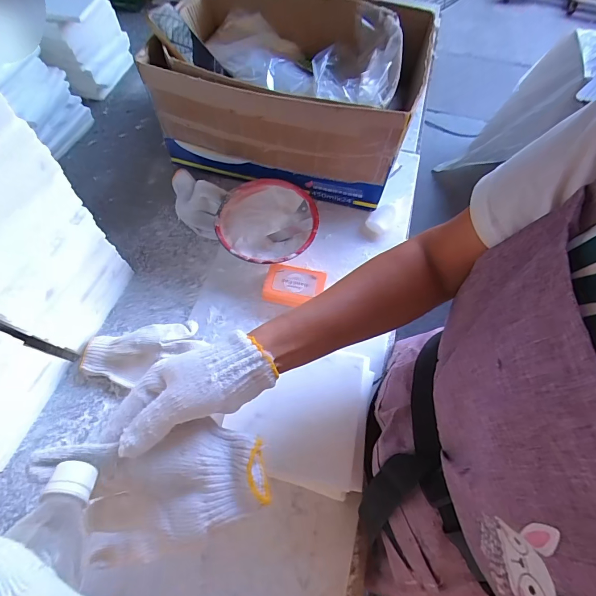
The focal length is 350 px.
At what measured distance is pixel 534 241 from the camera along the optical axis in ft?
0.777

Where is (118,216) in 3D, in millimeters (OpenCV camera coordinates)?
(-330, -150, 627)

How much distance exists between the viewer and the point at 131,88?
2.461ft

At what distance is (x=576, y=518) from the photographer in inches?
6.49

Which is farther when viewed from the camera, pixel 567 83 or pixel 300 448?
pixel 567 83

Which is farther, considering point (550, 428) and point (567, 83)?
point (567, 83)

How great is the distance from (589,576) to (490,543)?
89mm

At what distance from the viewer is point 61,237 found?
41.3cm

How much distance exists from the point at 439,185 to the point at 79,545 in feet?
5.411

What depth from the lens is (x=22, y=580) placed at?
6.97 inches

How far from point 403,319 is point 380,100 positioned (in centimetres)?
31.7

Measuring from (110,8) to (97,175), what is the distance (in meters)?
0.375

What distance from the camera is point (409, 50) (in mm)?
579

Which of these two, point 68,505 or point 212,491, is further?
point 212,491

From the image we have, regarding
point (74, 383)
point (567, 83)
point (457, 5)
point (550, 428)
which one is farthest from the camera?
point (457, 5)

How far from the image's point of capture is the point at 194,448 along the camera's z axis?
0.939 ft

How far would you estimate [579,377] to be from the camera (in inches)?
6.21

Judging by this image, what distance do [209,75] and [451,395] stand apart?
498mm

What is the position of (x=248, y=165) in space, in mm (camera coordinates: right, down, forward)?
(-89, -234, 605)

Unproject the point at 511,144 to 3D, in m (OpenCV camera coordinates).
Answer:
(0.787, -0.570, 1.289)

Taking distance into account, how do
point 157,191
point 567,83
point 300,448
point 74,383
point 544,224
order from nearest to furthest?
point 544,224 → point 300,448 → point 74,383 → point 157,191 → point 567,83

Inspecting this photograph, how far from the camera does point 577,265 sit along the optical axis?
0.577 feet

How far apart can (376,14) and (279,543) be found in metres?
0.754
